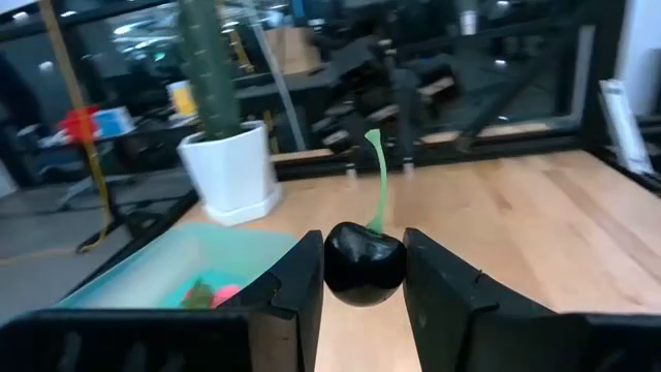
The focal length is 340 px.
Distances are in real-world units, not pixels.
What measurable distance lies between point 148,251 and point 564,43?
0.679 metres

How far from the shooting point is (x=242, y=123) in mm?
547

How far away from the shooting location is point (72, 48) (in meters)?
3.173

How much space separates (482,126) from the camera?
599mm

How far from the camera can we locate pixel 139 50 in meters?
3.219

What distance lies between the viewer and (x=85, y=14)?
3.087 metres

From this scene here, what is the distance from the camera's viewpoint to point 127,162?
3650 mm

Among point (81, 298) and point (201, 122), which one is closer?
point (81, 298)

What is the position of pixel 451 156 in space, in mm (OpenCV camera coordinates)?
(222, -61, 625)

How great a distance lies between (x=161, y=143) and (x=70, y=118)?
1.488m

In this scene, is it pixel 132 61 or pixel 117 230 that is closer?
pixel 117 230

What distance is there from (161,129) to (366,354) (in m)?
2.140

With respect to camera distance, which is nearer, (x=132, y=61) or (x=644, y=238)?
(x=644, y=238)

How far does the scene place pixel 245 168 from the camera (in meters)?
0.526

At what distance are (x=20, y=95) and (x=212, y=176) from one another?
13.816ft

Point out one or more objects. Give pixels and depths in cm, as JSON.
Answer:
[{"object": "cherry", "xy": [364, 266], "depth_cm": 9.2}]

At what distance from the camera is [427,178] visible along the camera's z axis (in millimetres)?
591

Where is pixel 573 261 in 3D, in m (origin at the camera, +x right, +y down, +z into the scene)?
(0.250, 0.075, 0.344)
